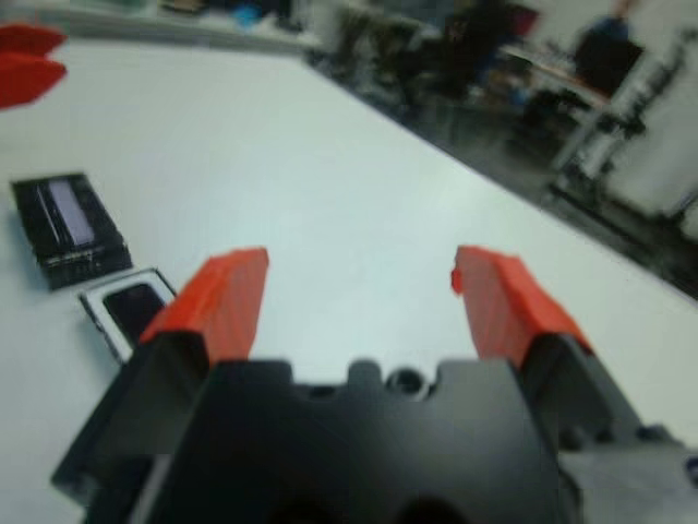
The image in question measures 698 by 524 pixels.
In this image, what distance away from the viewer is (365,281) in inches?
12.24

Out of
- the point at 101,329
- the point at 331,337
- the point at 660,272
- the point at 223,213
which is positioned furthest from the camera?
the point at 660,272

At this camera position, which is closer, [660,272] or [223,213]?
[223,213]

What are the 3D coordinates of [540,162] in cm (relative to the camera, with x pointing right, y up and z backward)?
(176.6, 117.8, -316.9)

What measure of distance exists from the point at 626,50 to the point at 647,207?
3.905 ft

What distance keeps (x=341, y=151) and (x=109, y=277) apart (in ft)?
1.217

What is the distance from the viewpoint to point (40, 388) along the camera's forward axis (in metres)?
0.178

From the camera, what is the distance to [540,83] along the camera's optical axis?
297.9 cm

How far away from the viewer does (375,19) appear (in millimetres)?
2676

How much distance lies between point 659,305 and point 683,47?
2.721m

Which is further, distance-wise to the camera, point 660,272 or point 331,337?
point 660,272

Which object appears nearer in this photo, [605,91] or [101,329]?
[101,329]

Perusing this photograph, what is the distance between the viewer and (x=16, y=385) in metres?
0.175

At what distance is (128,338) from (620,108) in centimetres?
314.8

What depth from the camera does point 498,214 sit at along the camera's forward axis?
49.3cm

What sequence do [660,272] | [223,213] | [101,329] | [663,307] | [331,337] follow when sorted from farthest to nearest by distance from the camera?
[660,272]
[663,307]
[223,213]
[331,337]
[101,329]

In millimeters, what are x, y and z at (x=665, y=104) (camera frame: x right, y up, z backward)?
(2270, 1323, -2334)

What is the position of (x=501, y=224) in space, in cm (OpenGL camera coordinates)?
(20.5, 8.5, -47.2)

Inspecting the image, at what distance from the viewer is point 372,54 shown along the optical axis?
281.5 cm

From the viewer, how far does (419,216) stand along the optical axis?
1.392 ft

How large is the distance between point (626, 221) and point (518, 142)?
4.203 ft

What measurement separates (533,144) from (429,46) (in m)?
1.515

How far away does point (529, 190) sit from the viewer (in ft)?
8.120
